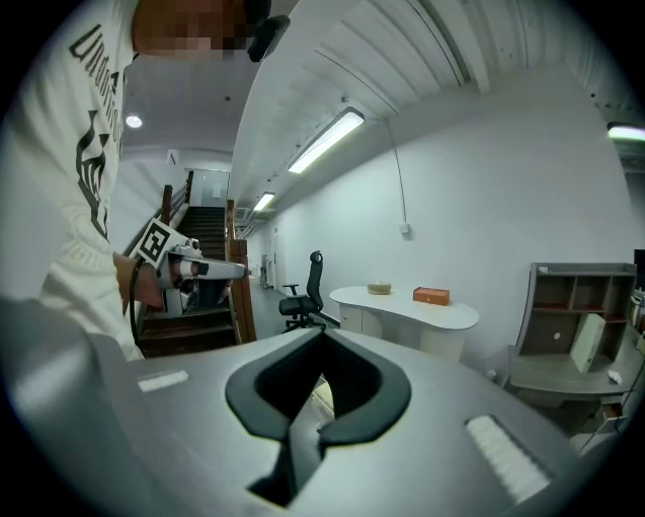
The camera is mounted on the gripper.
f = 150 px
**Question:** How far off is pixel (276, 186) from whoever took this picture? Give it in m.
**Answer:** 3.026 metres

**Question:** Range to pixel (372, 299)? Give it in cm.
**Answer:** 118.5 centimetres

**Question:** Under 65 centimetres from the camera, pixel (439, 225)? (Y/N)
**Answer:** N

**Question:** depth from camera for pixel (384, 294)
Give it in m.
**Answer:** 1.267 metres

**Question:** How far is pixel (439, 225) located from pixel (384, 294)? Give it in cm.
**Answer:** 74.8 centimetres

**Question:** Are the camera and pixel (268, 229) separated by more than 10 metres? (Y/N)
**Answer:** N

